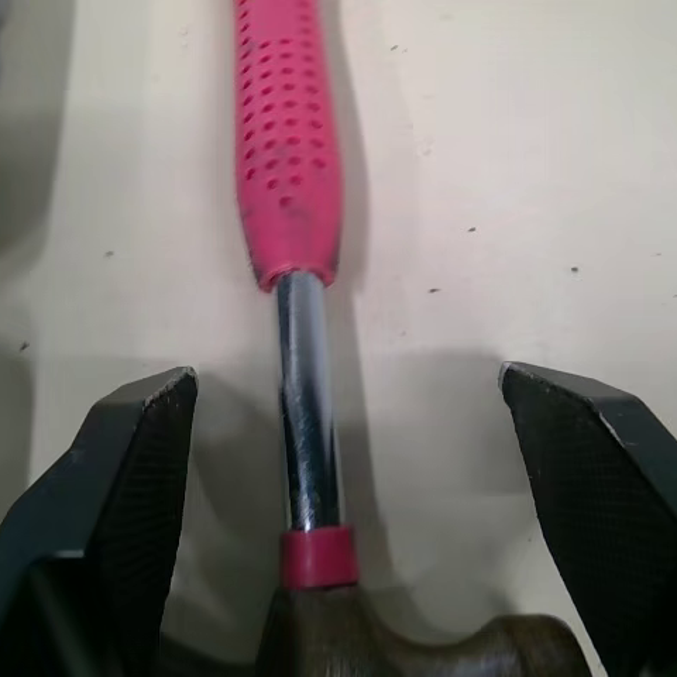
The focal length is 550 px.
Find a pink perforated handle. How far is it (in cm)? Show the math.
Pixel: (289, 161)
Opposite edges: (237, 146), (336, 140)
Size in the image = sqrt((336 - 237)**2 + (146 - 140)**2) = 99 px
Actual size ~ 2.0 cm
Depth = focal length * actual size / size in the image = 550 * 2.0 / 99 = 11.1 cm
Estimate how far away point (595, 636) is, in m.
0.072
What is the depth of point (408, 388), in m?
0.107
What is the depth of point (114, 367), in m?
0.107
